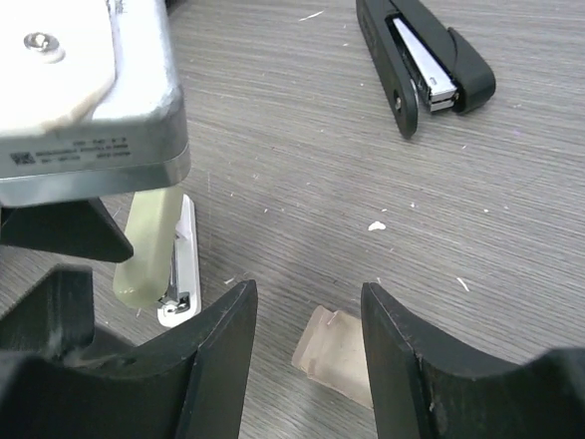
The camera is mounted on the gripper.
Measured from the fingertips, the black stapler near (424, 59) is 21.2 cm away.
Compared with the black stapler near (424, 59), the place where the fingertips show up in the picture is lower.
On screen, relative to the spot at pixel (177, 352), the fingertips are higher.
